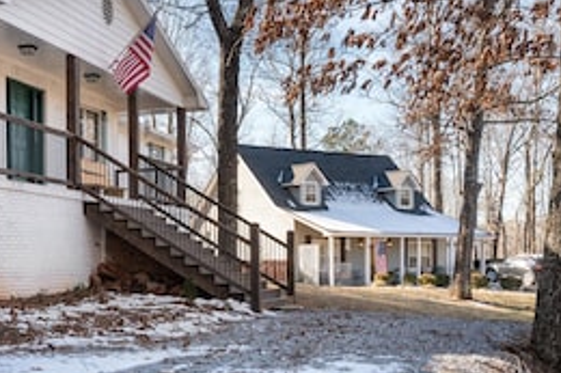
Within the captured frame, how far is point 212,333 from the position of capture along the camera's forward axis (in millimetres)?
8828

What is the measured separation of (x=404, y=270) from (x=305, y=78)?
24.3 m

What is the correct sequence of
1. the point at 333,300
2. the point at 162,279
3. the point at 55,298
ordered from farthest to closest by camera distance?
the point at 333,300, the point at 162,279, the point at 55,298

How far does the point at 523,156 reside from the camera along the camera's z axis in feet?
143

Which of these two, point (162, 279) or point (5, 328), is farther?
point (162, 279)

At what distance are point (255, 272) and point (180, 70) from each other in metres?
7.12

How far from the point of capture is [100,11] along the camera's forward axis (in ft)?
47.3

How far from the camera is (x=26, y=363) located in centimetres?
547

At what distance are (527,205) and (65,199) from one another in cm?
3483

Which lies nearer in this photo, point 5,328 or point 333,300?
point 5,328

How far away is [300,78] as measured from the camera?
280 inches

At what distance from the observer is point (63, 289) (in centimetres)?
1191

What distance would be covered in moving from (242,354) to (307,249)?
75.0ft

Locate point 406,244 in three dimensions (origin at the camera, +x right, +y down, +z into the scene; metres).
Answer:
(4.79, 2.37, 31.13)

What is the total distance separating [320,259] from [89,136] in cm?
1358

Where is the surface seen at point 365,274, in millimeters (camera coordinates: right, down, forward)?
(3093, 3375, 29459)

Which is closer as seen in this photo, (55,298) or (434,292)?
(55,298)

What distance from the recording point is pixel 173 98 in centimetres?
1777

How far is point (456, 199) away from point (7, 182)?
45.3m

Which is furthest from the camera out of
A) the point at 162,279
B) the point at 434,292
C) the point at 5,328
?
the point at 434,292

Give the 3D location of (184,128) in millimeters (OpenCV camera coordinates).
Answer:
(-2284, -1340, 18106)

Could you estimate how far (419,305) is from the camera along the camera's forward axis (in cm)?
1735

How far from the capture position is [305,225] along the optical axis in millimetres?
28751
